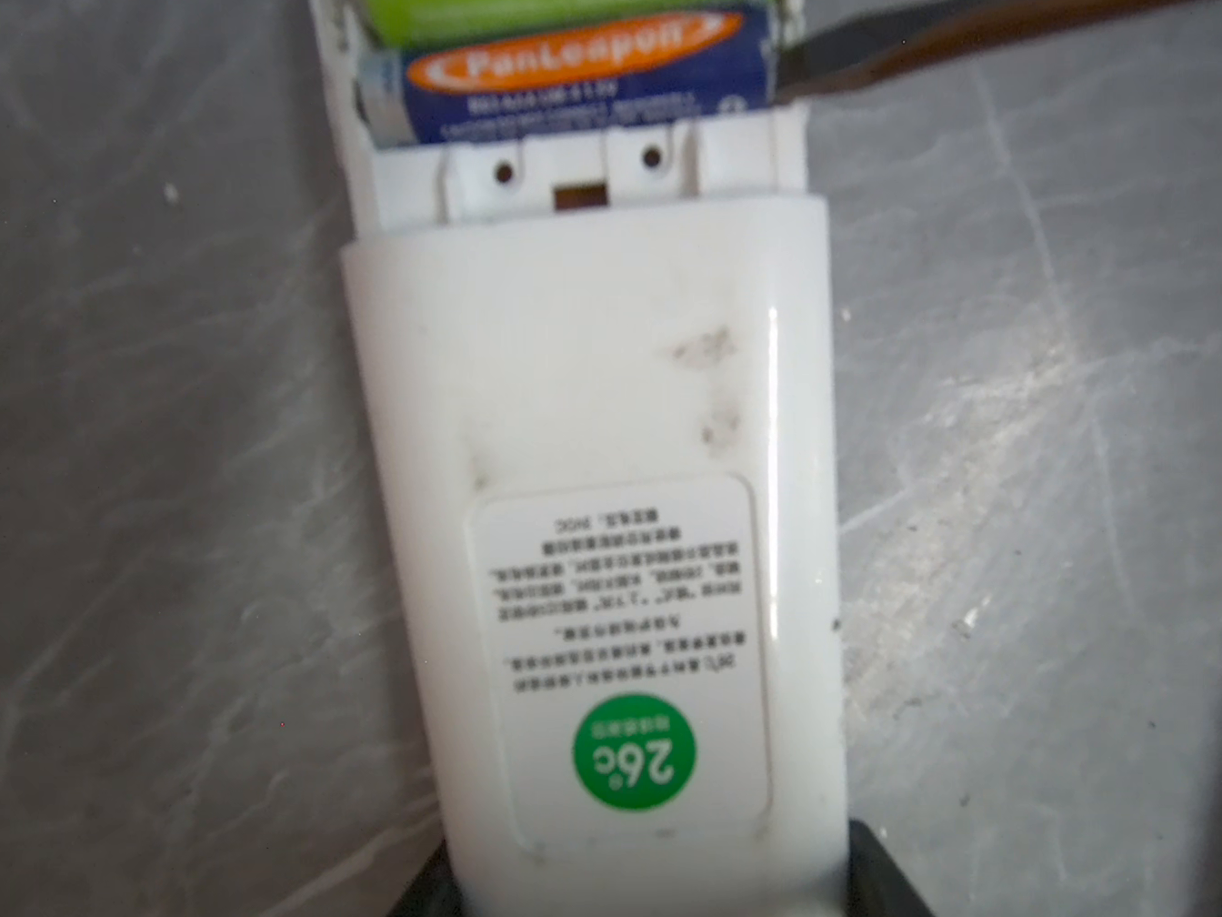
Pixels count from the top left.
depth of the blue-orange battery @ (657, 68)
Tell me briefly.
Answer:
2.5 inches, roughly.
